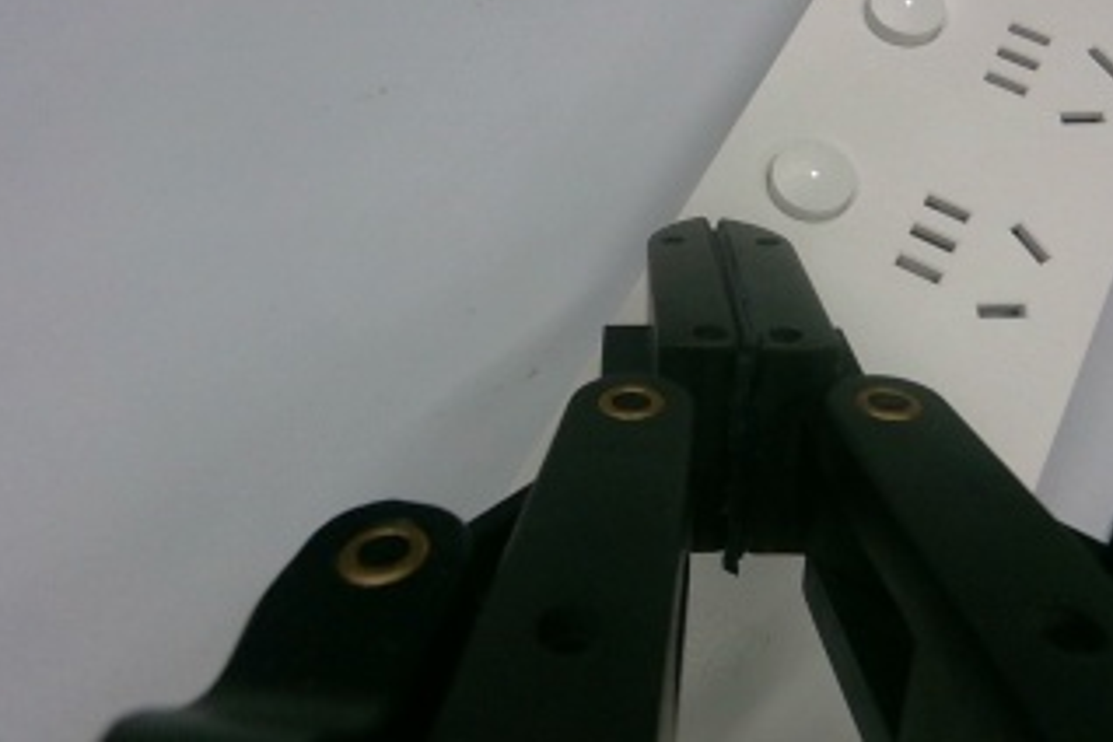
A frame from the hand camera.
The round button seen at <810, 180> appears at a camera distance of 13.1 cm.
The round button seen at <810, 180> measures 1.5 cm across.
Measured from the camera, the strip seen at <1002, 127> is 13.6 cm away.
